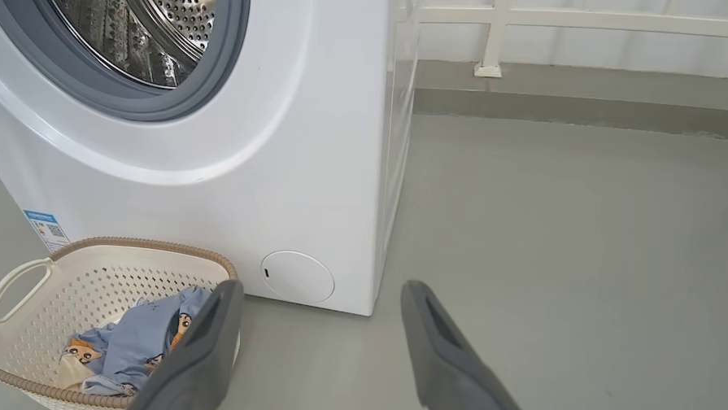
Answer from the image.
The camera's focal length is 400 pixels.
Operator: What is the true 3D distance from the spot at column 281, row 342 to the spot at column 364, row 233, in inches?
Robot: About 8.3 in.
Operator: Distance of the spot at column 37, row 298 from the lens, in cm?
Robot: About 45.9 cm.
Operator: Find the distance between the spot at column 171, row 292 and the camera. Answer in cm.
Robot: About 54.1 cm.
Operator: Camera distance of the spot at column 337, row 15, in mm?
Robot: About 333 mm.
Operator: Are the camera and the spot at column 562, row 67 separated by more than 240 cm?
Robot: Nope.
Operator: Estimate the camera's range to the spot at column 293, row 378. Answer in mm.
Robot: About 502 mm.
